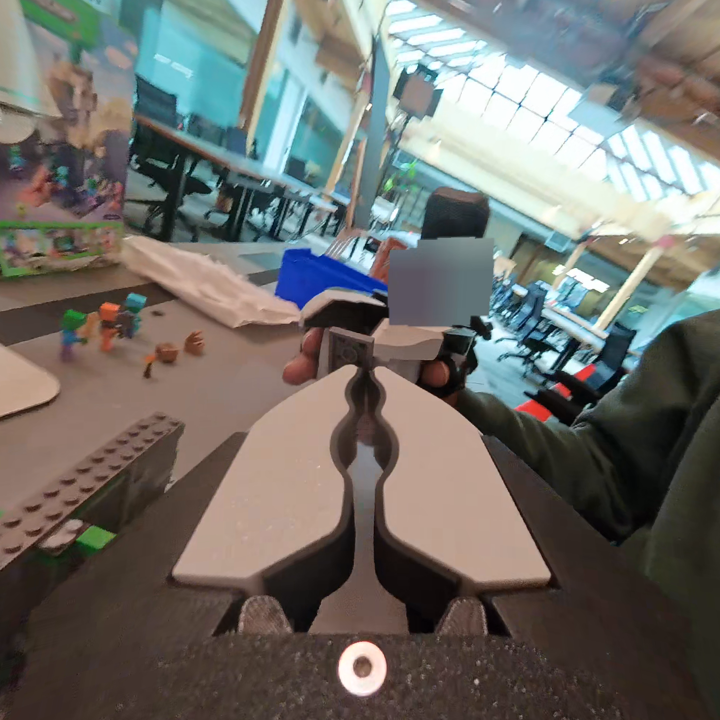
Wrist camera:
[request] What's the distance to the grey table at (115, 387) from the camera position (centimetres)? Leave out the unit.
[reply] 34.6
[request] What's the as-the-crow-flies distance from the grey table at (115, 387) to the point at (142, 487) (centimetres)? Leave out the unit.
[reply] 17.6
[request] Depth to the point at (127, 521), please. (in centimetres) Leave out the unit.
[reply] 20.3
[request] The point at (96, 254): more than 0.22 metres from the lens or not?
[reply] yes
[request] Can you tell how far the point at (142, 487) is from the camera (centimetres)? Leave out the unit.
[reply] 20.5
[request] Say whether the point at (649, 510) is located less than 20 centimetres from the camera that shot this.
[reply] no
